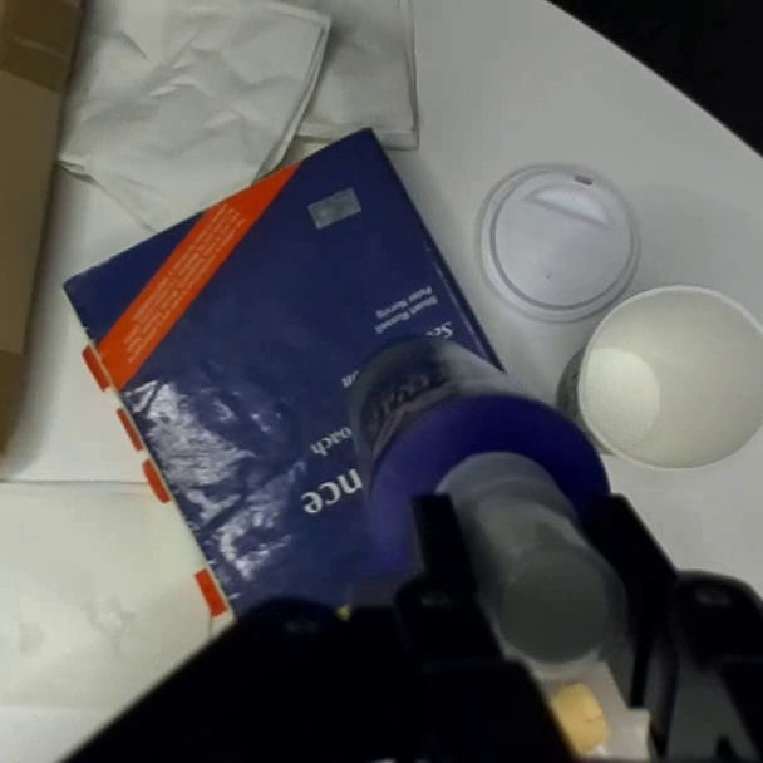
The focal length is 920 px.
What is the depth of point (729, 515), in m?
0.524
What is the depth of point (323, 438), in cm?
47.9
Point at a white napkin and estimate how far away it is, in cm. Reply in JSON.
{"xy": [198, 67], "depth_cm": 50.6}
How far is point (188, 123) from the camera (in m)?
0.495
